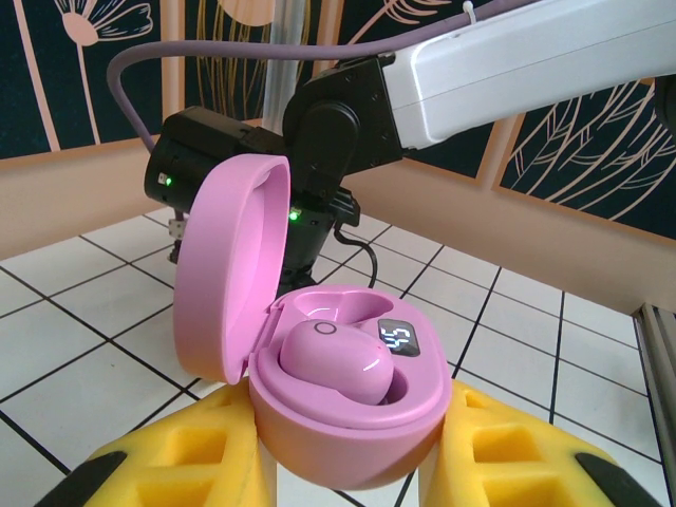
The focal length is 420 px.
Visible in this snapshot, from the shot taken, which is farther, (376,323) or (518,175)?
(518,175)

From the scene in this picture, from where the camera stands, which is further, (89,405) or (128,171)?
(128,171)

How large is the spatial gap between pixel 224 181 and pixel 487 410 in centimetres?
6.1

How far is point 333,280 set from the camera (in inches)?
22.36

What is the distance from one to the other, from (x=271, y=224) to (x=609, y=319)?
65.4cm

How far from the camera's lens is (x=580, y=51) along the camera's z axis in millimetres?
217

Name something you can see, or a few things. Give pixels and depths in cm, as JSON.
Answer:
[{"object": "charging case", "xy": [349, 421], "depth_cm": 6.6}, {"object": "small lit display", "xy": [397, 338], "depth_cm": 9.2}]

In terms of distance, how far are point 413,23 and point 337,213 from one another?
0.56 meters

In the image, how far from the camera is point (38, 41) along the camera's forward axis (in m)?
0.45

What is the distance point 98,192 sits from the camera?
1.874ft

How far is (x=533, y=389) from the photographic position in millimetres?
446

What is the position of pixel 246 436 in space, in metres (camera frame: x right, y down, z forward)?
(-0.014, 0.029, 0.066)

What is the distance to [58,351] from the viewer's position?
1.246 feet

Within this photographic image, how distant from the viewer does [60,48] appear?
1.527 ft

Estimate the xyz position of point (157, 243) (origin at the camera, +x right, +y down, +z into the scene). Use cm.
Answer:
(-24.4, -1.7, 57.0)

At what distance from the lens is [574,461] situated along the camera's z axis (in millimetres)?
60

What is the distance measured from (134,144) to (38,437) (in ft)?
1.37

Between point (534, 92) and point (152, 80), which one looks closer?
point (534, 92)
